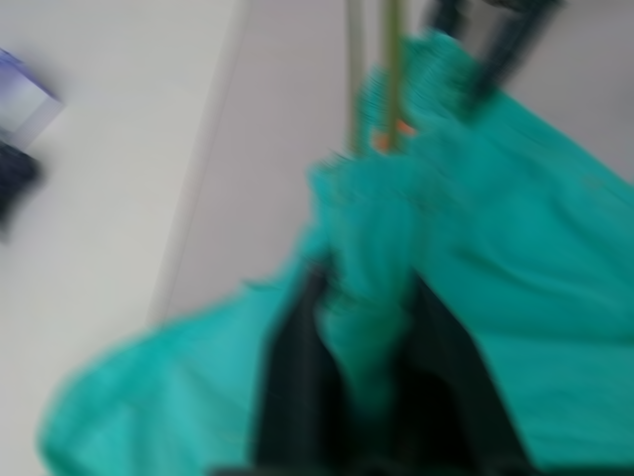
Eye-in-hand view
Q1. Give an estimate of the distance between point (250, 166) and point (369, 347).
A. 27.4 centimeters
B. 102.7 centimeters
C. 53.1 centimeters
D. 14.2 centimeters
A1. A.

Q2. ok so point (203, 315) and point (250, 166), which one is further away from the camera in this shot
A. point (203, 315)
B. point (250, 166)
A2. B.

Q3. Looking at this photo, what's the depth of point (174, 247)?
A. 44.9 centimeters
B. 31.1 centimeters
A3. B.

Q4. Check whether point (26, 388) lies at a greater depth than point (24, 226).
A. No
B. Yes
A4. A.

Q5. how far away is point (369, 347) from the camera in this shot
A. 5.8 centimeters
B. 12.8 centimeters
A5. A.

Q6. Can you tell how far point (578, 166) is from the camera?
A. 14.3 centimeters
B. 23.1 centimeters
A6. B.

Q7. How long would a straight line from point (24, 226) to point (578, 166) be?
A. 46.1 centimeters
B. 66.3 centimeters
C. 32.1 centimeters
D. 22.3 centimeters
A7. A.

